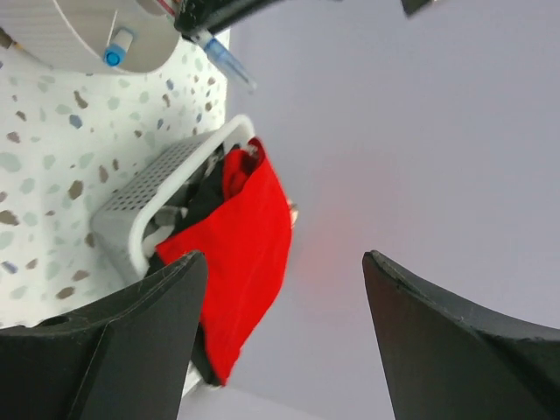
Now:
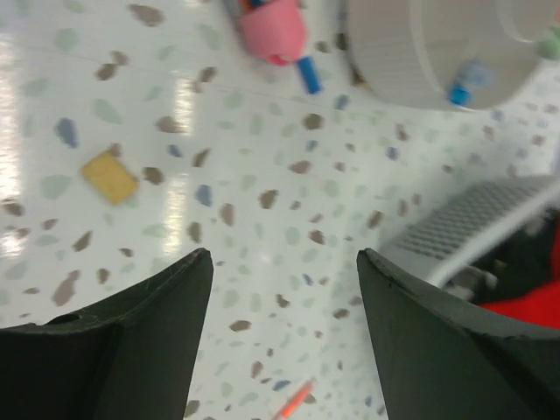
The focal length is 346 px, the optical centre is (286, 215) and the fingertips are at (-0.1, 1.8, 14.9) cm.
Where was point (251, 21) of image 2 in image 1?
out of view
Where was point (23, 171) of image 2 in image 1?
out of view
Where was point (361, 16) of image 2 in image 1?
out of view
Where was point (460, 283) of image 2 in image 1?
[164, 223]
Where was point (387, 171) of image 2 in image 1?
[75, 140]
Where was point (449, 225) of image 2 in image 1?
[148, 180]
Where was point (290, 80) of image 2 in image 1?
out of view
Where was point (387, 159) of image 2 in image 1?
[71, 127]
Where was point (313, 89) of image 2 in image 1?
out of view
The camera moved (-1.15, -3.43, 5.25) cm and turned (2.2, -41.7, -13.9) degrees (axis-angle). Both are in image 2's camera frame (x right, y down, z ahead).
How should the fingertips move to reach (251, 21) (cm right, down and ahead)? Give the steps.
Same point in image 1: out of view, so can't triangulate
Depth ≈ 22.3 cm
Right of the camera ≈ -2.3 cm
Down from the camera ≈ -12.7 cm
Offset = (right, down, depth) - fingertips = (-2.3, -12.7, 22.3) - (-0.1, 1.8, 14.9) = (-2.2, -14.5, 7.4) cm
If I closed now, would that point be between the fingertips? no
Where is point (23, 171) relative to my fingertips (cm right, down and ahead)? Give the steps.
Same point in image 1: out of view, so can't triangulate
Depth ≈ 22.2 cm
Right of the camera ≈ -17.2 cm
Down from the camera ≈ -2.9 cm
Offset = (right, down, depth) - fingertips = (-17.2, -2.9, 22.2) - (-0.1, 1.8, 14.9) = (-17.1, -4.7, 7.3) cm
If I closed now, would that point be between the fingertips? no
